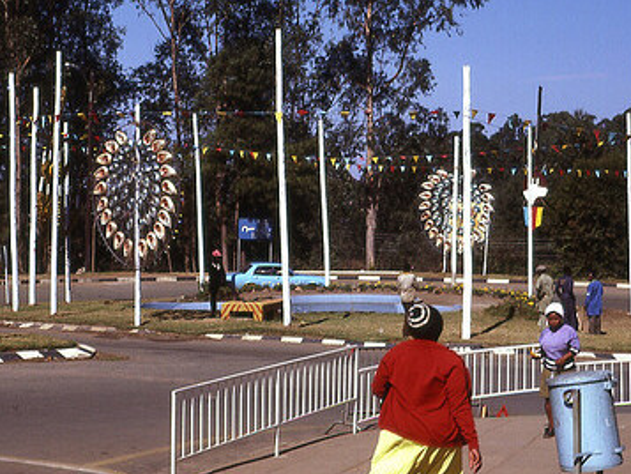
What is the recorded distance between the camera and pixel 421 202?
66.8 metres

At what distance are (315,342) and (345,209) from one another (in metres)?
53.2

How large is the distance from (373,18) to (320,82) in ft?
16.0

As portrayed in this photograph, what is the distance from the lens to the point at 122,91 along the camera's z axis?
67120 mm

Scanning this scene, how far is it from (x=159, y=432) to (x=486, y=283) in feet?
133

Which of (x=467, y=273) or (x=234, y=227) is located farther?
(x=234, y=227)

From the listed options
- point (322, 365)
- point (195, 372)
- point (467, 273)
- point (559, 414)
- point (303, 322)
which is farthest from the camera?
point (303, 322)

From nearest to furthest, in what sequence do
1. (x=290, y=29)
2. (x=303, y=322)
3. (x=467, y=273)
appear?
(x=467, y=273) → (x=303, y=322) → (x=290, y=29)

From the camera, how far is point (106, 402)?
16157mm

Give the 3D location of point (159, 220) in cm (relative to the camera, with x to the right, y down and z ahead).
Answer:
(-741, -80, 5494)

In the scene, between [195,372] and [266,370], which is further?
[195,372]

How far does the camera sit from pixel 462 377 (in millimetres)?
7460

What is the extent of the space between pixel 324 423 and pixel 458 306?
2409 centimetres

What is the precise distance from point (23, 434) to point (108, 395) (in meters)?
3.53

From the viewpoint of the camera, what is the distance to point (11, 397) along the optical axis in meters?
16.6

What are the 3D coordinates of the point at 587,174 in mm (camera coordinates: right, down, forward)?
(13371, -3086, 56957)

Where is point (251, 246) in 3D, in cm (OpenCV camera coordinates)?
(-371, 57, 6735)

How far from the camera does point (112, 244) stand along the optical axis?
225ft

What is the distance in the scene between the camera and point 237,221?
207ft

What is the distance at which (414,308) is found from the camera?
7.61m

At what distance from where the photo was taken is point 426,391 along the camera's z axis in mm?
7364

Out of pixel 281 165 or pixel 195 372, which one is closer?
pixel 195 372

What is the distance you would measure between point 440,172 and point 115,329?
116 ft
